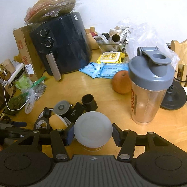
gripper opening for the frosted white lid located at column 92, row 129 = 46 mm
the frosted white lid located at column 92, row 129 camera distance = 124 mm
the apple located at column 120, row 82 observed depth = 329 mm
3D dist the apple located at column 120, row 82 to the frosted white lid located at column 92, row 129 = 239 mm
